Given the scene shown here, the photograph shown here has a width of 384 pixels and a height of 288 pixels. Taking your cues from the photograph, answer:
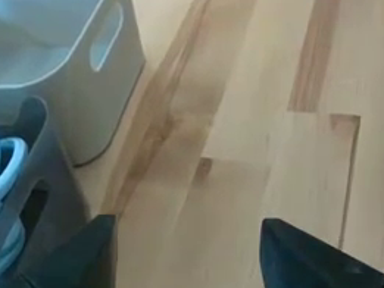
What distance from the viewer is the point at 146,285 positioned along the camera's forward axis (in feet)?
0.813

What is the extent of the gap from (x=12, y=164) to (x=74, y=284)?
157 millimetres

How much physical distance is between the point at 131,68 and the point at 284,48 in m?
0.110

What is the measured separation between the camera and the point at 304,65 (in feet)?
1.084

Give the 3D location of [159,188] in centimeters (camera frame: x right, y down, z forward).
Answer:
(-2.0, 2.7, 28.8)

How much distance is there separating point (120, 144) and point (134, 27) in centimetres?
8.9

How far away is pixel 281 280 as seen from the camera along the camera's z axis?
94 millimetres

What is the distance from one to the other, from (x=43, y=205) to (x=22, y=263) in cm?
3.2

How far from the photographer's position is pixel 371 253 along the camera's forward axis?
237 millimetres

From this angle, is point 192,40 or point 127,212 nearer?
point 127,212

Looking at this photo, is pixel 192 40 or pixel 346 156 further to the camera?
pixel 192 40

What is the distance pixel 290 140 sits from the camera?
29.1 cm

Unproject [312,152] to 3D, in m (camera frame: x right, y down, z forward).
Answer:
(0.068, 0.005, 0.282)

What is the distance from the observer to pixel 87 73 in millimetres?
277

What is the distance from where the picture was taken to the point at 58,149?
260mm

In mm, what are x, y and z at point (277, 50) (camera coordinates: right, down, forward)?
(59, -66, 346)

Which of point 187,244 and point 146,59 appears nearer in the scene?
point 187,244

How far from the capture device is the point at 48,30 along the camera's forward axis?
396 mm

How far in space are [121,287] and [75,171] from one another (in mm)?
93

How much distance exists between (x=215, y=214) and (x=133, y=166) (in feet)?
0.219

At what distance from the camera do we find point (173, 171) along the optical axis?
29.4 centimetres
